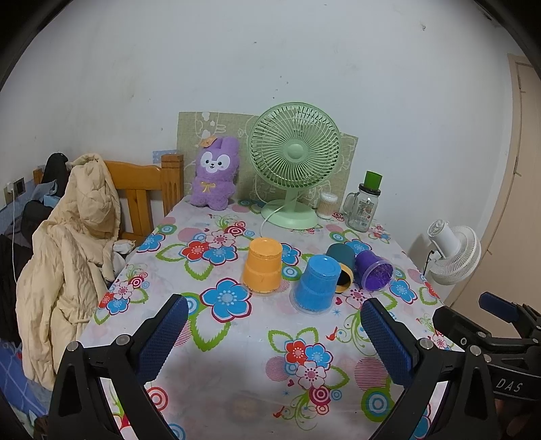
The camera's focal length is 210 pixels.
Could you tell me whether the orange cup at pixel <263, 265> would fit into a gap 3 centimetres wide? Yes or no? no
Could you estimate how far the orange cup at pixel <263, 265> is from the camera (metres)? around 0.314 metres
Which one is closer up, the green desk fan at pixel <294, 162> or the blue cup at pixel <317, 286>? the blue cup
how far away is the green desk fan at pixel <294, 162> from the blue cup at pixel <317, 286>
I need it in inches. around 10.9 inches
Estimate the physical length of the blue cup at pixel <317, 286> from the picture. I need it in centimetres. around 9.8 centimetres
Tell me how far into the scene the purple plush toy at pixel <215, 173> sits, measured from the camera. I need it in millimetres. around 555 millimetres
